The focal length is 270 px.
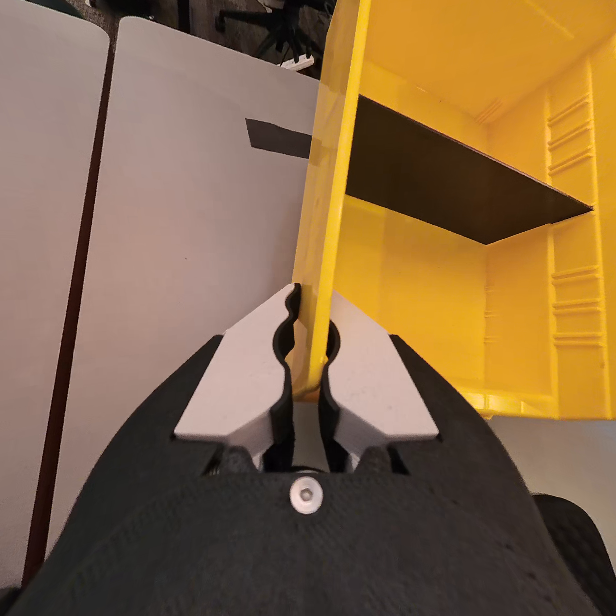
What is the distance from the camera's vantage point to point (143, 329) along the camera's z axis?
0.208 meters

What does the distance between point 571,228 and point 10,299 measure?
0.416 m

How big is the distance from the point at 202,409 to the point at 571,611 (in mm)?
75

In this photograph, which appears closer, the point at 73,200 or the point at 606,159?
the point at 606,159

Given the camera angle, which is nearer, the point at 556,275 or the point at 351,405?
the point at 351,405

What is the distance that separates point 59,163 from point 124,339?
7.32 inches

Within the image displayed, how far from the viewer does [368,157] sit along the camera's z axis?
0.169m

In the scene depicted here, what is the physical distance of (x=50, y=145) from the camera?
250 millimetres

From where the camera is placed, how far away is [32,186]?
230 millimetres

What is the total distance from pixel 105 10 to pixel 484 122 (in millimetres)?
1957

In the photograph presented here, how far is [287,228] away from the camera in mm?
297

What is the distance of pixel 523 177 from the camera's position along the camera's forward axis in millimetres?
171

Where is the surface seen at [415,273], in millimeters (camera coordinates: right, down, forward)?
(88, -28, 217)

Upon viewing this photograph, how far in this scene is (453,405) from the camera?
69 mm

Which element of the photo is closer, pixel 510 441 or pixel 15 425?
pixel 15 425

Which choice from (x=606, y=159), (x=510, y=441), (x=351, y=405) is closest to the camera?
(x=351, y=405)

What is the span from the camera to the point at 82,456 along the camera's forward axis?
16.8cm

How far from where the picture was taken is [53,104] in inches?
10.49

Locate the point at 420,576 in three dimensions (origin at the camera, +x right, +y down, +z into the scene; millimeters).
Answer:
(17, 41, 40)

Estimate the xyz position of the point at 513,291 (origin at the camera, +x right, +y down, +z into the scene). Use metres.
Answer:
(0.171, -0.014, 0.221)

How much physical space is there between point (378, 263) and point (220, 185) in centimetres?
19.3

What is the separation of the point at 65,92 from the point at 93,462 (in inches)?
13.99

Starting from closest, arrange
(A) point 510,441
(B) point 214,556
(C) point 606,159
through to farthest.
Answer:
(B) point 214,556 → (C) point 606,159 → (A) point 510,441
